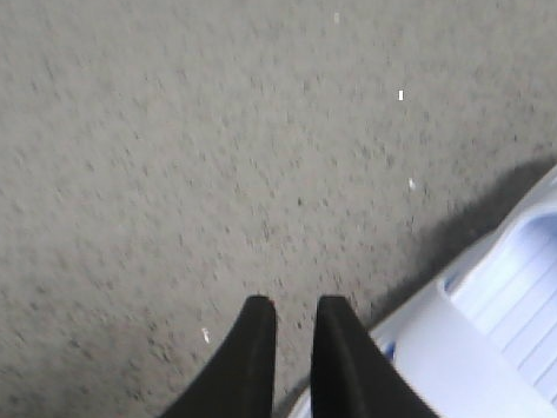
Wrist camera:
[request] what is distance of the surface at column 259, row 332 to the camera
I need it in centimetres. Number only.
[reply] 9.6
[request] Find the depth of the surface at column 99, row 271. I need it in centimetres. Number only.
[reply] 27.1
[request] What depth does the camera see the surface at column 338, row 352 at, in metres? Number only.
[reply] 0.091
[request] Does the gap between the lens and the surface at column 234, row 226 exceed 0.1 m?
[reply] yes
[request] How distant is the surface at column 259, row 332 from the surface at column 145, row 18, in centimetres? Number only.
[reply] 29.2
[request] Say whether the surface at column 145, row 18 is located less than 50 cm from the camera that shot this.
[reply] yes
